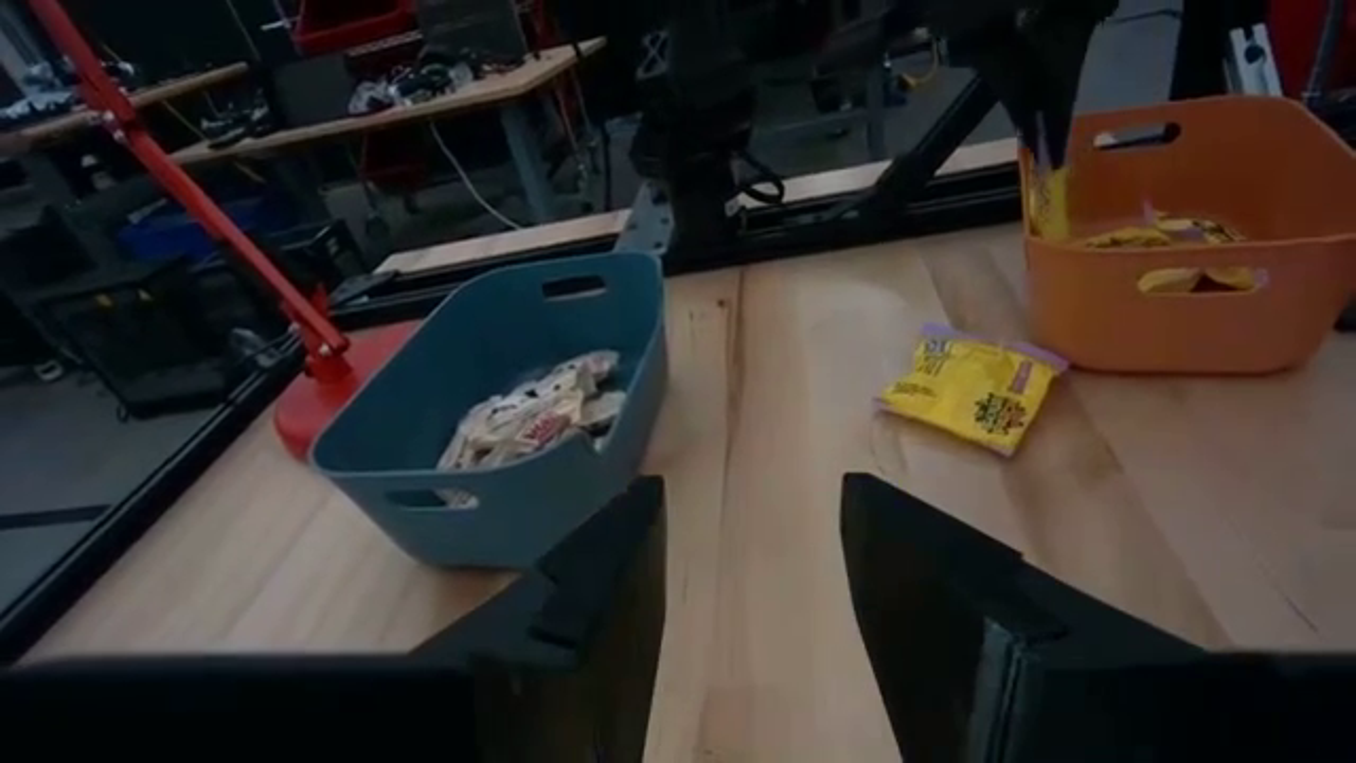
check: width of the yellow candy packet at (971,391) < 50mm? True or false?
false

